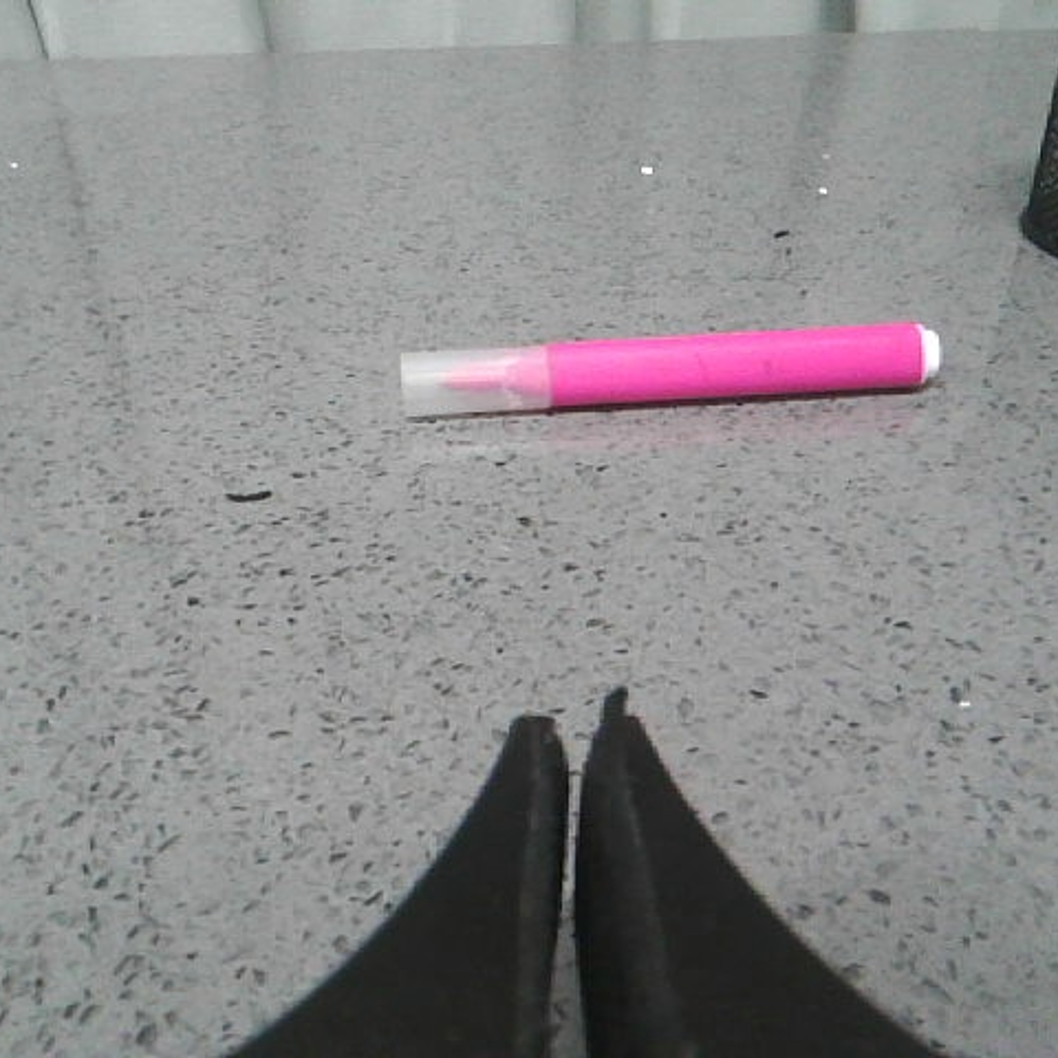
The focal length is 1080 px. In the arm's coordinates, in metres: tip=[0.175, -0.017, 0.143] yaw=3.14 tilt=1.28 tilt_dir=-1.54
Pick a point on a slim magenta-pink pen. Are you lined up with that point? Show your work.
Slim magenta-pink pen: pixel (887, 353)
Where the gripper would land if lowered straight down: (590, 1001)
Gap right in the image ≈ 0.074 m
Gap up in the image ≈ 0.156 m
Image right, in the arm's axes = (cos(yaw), sin(yaw)) = (cos(3.14), sin(3.14)) = (-1.000, 0.002)
Image up, in the arm's axes = (-sin(yaw), cos(yaw)) = (-0.002, -1.000)
Move = gap right * image right + gap up * image up = 0.074 * (-1.000, 0.002) + 0.156 * (-0.002, -1.000) = (-0.074, -0.156) m
Target = tip + move = (0.175, -0.017) + (-0.074, -0.156) = (0.101, -0.173) m
Length of the move = sqrt((-0.074)^2 + (-0.156)^2) = 0.173 m
Lined up (within 0.02 m)? 0.173 >= 0.02, so no
